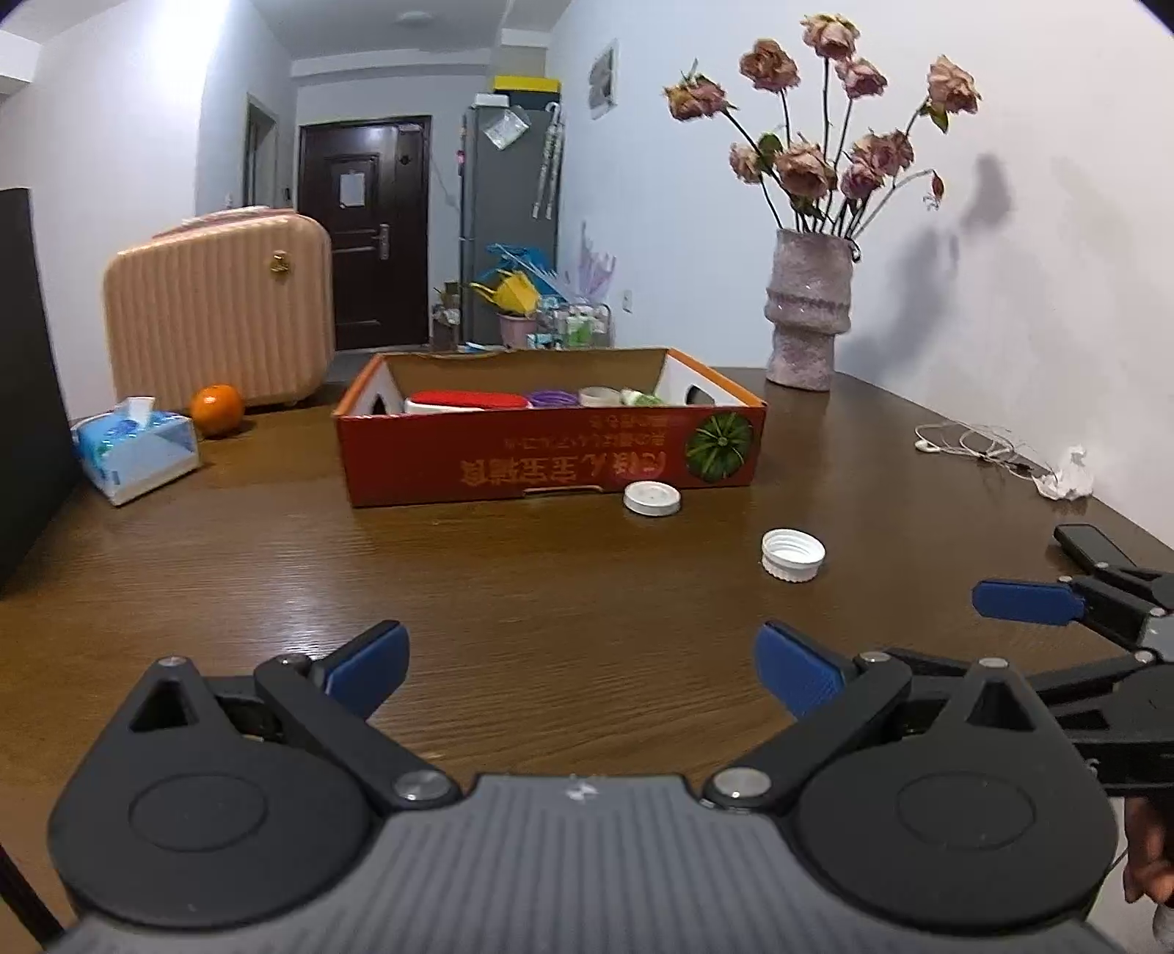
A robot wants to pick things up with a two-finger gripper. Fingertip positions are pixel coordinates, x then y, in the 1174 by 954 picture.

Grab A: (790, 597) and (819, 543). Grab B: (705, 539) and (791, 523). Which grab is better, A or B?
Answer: A

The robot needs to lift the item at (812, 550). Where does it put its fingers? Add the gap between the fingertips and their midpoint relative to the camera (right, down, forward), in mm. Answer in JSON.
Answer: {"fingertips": [[744, 550], [835, 573]], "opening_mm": 63, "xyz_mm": [133, 48, 335]}

